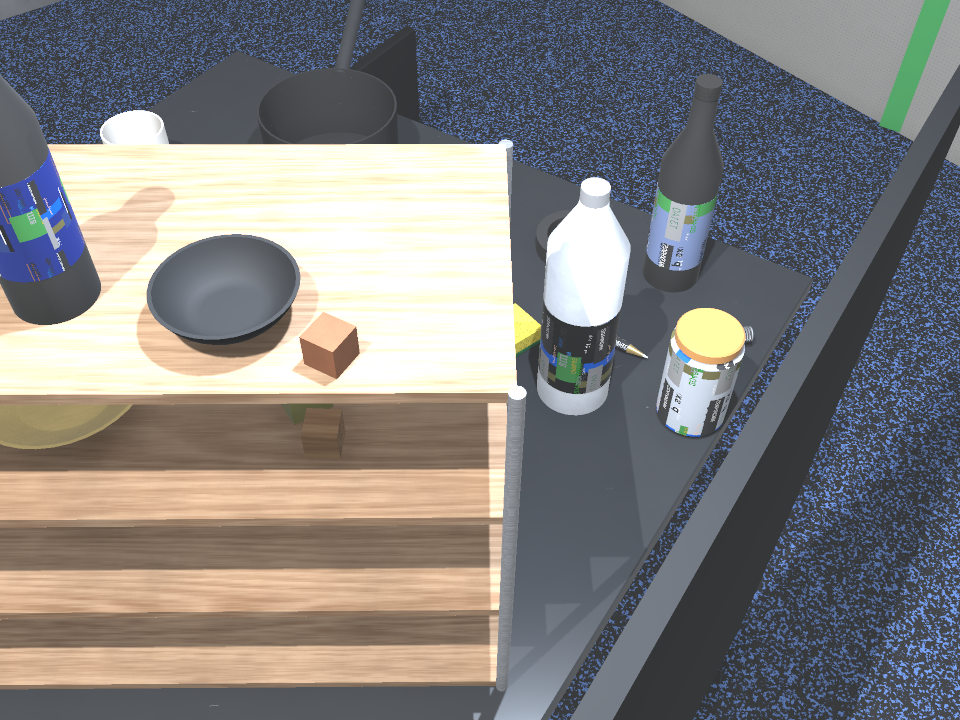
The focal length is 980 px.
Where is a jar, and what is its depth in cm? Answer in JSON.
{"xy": [700, 371], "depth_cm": 107.5}
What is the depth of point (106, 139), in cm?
141.6
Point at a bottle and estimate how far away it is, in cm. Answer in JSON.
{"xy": [582, 303], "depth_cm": 104.5}
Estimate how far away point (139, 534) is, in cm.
89.4
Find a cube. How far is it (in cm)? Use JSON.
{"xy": [329, 345], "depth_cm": 61.9}
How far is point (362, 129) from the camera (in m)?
1.548
